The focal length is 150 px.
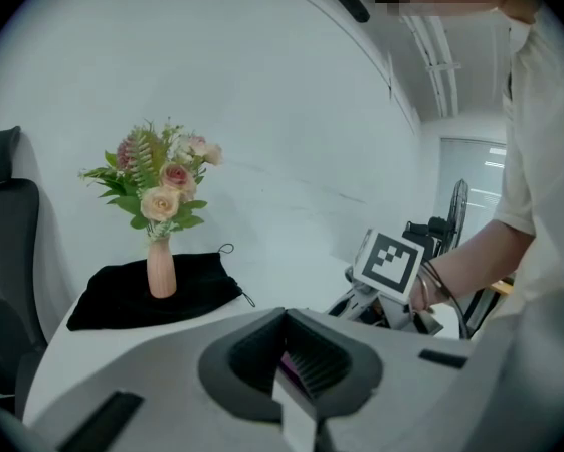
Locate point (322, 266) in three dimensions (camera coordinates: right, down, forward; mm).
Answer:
(158, 159, 572)

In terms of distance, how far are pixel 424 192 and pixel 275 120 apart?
8.170 feet

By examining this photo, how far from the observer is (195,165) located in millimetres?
199

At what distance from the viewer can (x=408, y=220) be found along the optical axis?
1.590 metres

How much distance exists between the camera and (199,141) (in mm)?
188

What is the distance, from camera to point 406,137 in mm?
1140

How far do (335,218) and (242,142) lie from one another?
52.6 cm

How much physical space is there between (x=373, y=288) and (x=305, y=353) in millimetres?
111

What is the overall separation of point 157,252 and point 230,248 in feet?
0.797

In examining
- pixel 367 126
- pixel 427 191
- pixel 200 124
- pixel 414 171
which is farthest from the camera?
pixel 427 191

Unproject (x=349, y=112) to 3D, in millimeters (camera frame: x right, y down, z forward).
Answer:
(331, -578, 627)

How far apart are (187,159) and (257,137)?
329mm

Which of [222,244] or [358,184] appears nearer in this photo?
[222,244]

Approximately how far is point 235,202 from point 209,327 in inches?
16.16

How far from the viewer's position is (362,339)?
0.186 ft

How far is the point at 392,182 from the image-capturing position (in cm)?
105.3

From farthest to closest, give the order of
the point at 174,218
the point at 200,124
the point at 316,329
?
the point at 200,124 → the point at 174,218 → the point at 316,329

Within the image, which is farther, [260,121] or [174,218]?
[260,121]

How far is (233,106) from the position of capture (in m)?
0.371

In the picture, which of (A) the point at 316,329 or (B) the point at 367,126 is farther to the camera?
(B) the point at 367,126

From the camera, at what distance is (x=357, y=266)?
0.148 m

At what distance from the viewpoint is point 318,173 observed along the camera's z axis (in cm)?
59.3

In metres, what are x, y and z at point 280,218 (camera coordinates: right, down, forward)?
(-0.004, -0.026, 0.545)
